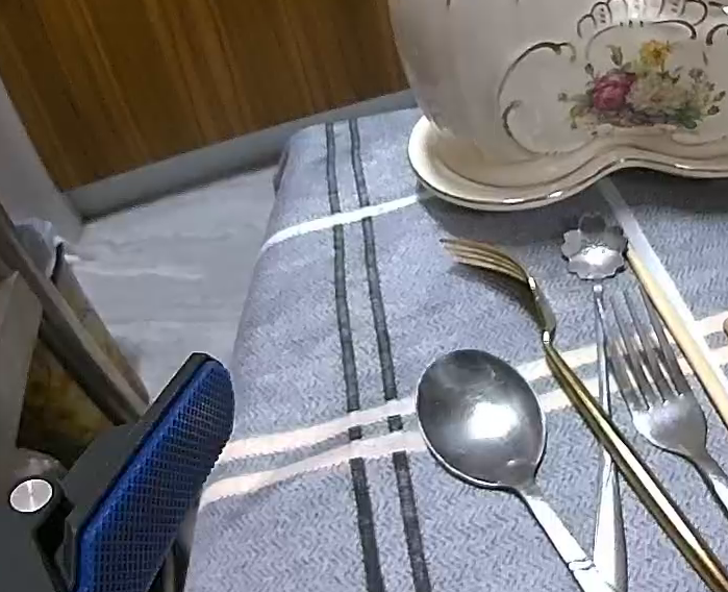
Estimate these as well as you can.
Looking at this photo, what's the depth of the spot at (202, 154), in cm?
about 122.4 cm

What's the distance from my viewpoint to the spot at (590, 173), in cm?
about 25.9 cm

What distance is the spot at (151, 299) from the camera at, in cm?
about 109.8 cm

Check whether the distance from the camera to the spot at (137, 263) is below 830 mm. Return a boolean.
false

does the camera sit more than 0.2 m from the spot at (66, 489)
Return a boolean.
false

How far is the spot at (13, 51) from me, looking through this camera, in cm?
about 99.3 cm

